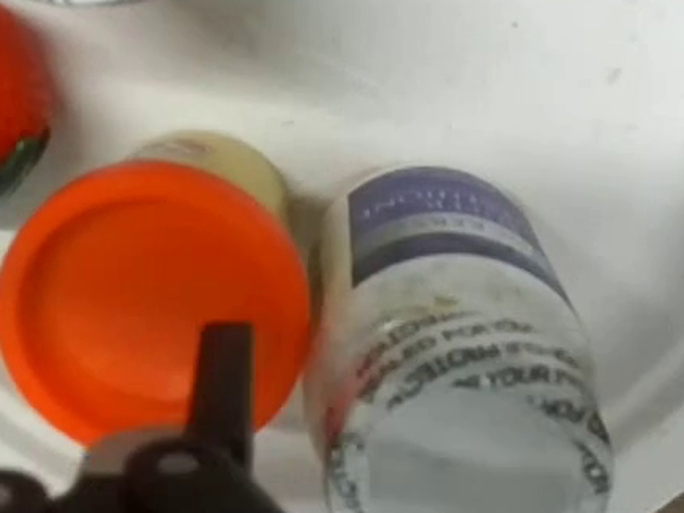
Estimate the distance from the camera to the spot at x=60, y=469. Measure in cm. 23.7 centimetres
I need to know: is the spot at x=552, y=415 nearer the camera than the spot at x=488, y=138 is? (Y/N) Y
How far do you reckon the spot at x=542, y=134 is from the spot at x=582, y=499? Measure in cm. 9.0 centimetres
